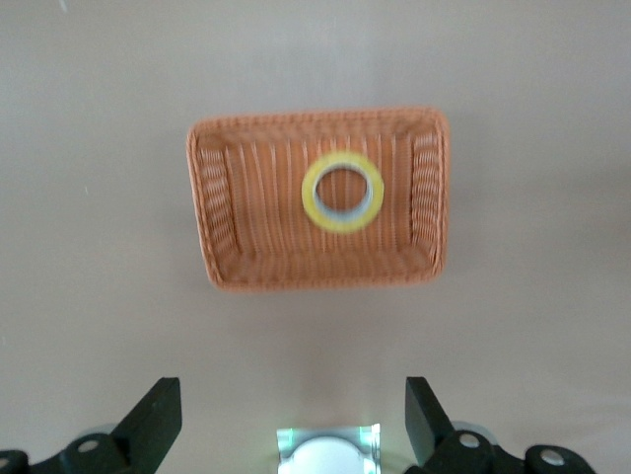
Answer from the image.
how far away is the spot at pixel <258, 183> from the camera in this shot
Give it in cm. approx. 56.8 centimeters
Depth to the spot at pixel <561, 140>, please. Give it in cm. approx. 55.4 centimeters
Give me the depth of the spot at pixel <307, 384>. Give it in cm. approx. 67.9 centimeters
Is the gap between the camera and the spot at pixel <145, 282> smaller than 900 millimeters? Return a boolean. true
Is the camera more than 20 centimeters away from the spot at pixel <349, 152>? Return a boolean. true
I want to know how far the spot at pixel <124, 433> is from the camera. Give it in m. approx. 0.114 meters
